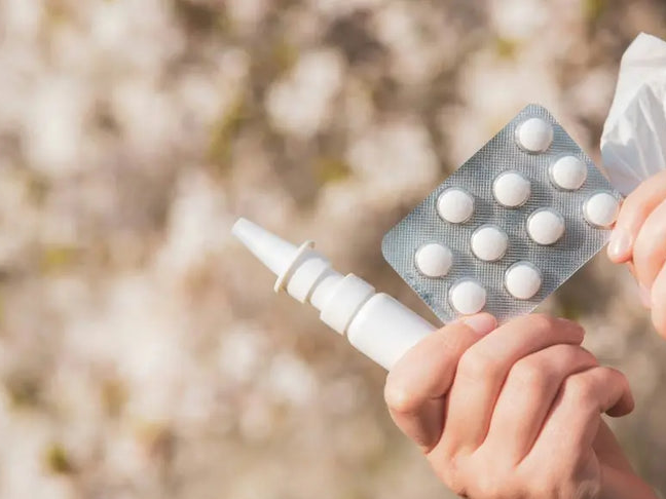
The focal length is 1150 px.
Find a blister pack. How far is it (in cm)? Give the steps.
Position in the image: (507, 224)
Edge pixels: (414, 290), (591, 160)
Apparent span = sqrt((591 - 414)^2 + (290 - 160)^2) = 220 px
Physical span: about 6.7 cm
Depth = focal length * physical span / apparent span = 1150 * 6.7 / 220 = 35.0 cm
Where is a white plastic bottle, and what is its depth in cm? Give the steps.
Position in the image: (337, 297)
Edge pixels: (234, 225), (411, 346)
Apparent span = sqrt((411 - 234)^2 + (346 - 225)^2) = 214 px
Physical span: about 6.4 cm
Depth = focal length * physical span / apparent span = 1150 * 6.4 / 214 = 34.4 cm
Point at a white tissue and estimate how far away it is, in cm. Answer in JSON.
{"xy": [661, 142], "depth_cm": 36.2}
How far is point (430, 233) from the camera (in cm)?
35.6
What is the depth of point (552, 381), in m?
0.33
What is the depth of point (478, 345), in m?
0.33
